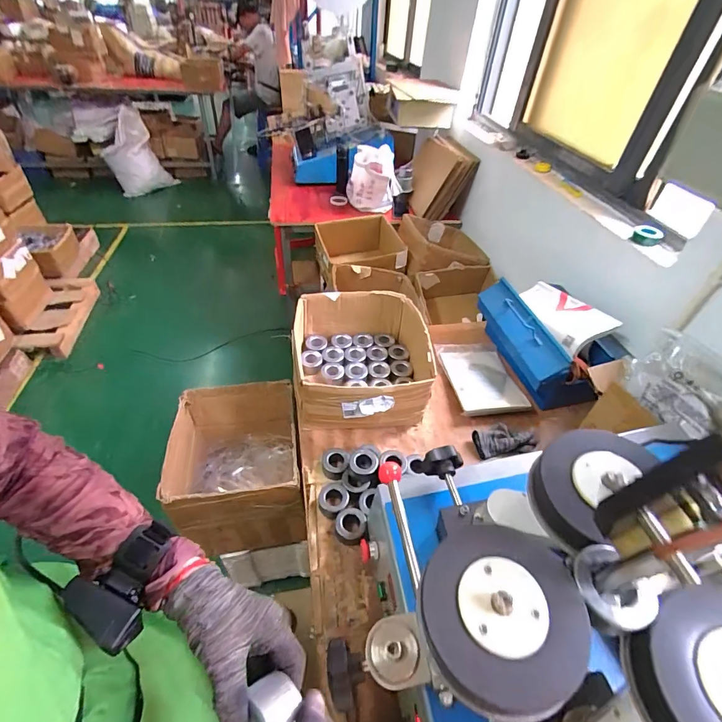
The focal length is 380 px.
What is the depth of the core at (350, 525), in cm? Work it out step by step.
Endpoints: (350, 507), (350, 542)
True size ≈ 7.1 cm
Size in the image = 542 - 507 = 35 px
Distance = focal length × true size / size in the image = 380 × 7.1 / 35 = 77.1 cm
